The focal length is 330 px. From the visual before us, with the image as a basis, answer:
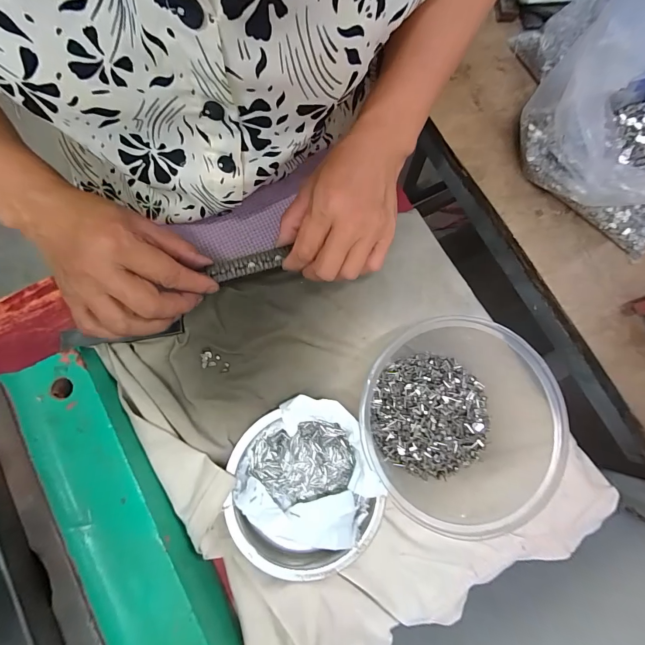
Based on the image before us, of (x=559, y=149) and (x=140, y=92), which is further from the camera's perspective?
(x=559, y=149)

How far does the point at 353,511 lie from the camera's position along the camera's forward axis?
0.861 feet

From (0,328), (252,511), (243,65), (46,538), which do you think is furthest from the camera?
(0,328)

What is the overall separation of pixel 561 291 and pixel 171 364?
34.6cm

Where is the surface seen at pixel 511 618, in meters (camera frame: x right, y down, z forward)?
(0.315, 0.493, 0.546)

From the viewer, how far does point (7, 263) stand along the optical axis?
1.005 metres

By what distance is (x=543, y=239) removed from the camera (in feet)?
0.985

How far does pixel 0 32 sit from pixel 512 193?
0.365 m

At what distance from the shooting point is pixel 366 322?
298 millimetres

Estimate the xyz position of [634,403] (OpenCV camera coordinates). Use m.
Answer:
(0.261, 0.068, 0.275)

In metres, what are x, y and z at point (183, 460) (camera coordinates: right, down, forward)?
(-0.106, 0.105, 0.250)

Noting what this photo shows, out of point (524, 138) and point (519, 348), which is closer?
point (519, 348)

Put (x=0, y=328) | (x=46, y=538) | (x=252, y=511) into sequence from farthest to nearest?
(x=0, y=328) > (x=252, y=511) > (x=46, y=538)

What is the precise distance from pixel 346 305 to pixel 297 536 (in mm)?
194

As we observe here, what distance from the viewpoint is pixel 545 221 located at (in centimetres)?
30.3

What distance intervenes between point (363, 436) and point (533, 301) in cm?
25.2

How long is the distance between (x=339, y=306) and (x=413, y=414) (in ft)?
0.370

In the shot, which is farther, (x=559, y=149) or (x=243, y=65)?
(x=559, y=149)

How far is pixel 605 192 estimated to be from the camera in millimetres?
275

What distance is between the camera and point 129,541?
21.5 centimetres

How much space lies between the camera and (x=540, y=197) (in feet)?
1.027

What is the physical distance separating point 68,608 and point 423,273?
0.357 meters

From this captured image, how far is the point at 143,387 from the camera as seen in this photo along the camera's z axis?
261 millimetres
